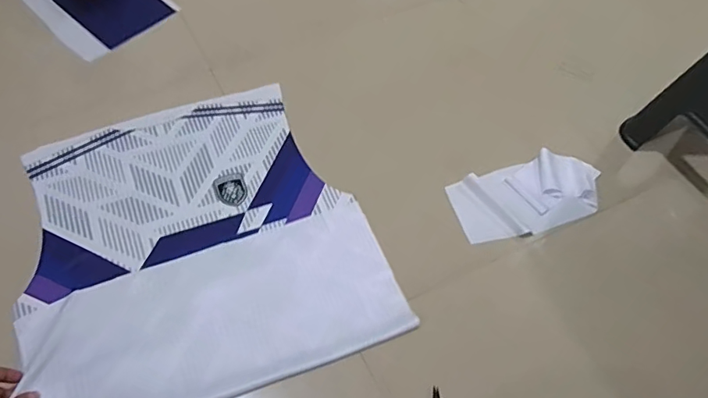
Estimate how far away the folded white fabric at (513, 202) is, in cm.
90.3
